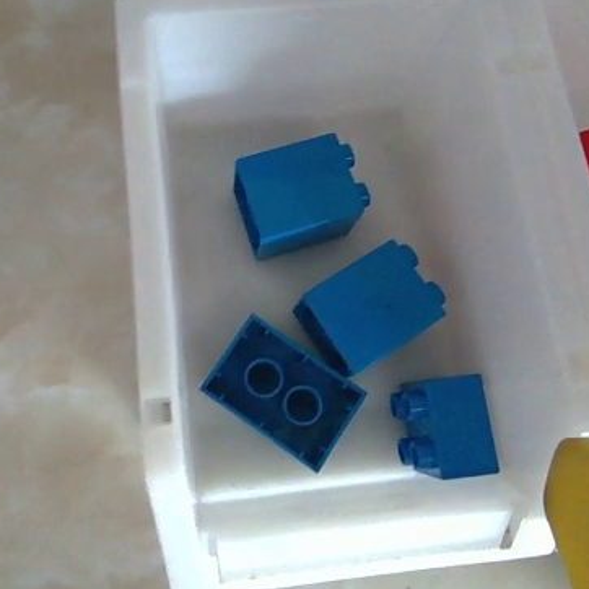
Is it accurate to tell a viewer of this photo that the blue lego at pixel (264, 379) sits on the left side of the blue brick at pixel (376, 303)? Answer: Yes
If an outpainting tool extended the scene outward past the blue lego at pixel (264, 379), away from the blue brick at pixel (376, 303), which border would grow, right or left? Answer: Left
